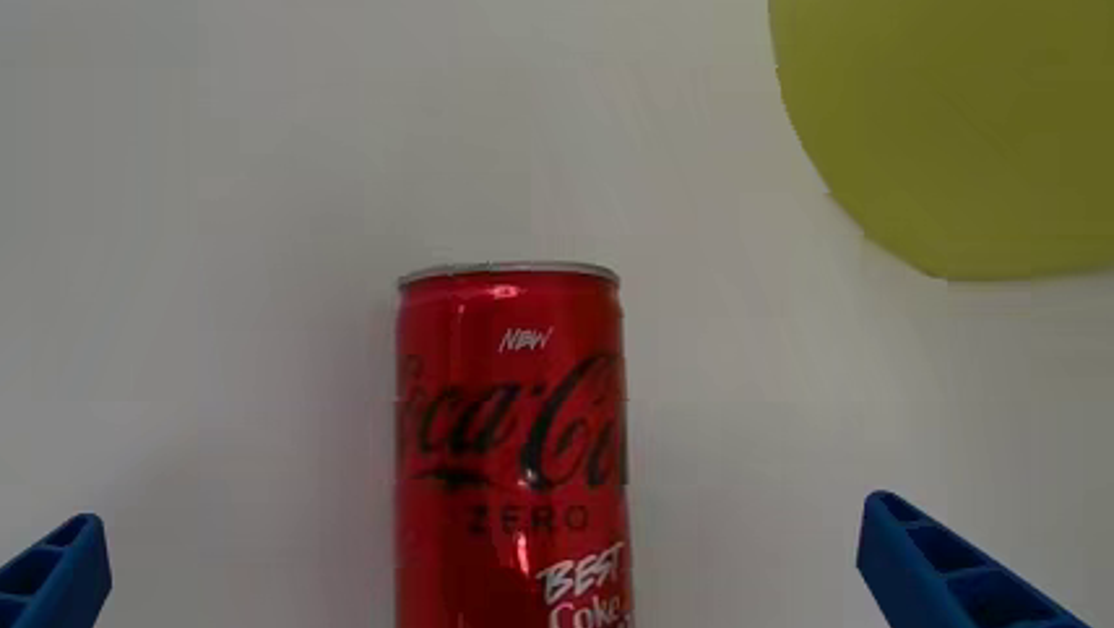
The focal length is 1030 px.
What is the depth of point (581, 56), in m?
0.295
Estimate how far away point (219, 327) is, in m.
0.237
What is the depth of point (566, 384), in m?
0.211
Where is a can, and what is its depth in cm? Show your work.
Pixel: (514, 566)
Opposite edges: (396, 519), (625, 519)
Size in pixels = 625 - 396 = 229 px
Real size ~ 4.8 cm
Depth = focal length * real size / size in pixels = 1030 * 4.8 / 229 = 21.6 cm
